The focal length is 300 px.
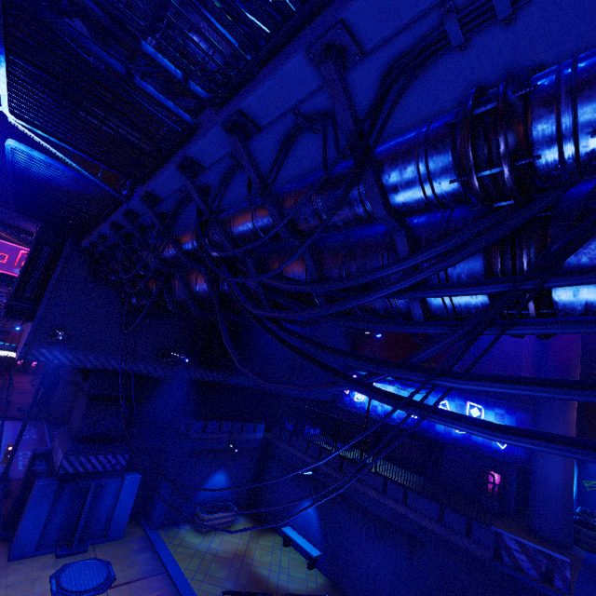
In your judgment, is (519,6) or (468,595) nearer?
(519,6)

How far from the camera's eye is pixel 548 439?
7.23 ft

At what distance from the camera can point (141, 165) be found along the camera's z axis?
5.92m

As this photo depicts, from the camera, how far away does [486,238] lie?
8.89 ft

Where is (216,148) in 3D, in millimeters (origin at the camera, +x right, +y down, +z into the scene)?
(-1166, -2139, 4266)

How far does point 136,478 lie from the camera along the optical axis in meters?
14.2

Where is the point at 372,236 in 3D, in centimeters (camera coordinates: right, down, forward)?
(103, -86, 416)

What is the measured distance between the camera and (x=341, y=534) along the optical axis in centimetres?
1433

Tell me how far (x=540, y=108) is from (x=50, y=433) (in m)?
33.5

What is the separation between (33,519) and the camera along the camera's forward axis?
11711 millimetres

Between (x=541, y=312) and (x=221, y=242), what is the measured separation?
4821 mm

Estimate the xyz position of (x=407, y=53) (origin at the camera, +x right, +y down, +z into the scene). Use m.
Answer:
(0.94, -2.10, 2.55)

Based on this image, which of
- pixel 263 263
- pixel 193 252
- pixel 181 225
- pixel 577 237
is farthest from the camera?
pixel 181 225

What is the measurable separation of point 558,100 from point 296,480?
1922 centimetres

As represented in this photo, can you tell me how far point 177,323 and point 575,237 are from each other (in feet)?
51.3

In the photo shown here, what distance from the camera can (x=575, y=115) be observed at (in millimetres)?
1991

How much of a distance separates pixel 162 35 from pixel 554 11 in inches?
212

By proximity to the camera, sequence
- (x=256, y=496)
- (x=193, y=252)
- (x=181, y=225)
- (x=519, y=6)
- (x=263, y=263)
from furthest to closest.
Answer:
(x=256, y=496) → (x=181, y=225) → (x=193, y=252) → (x=263, y=263) → (x=519, y=6)

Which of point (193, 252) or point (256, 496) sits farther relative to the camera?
point (256, 496)

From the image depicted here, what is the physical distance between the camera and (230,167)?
4.70 m

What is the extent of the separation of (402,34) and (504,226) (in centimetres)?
182

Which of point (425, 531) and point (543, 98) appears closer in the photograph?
point (543, 98)

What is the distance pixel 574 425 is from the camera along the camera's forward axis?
47.3ft
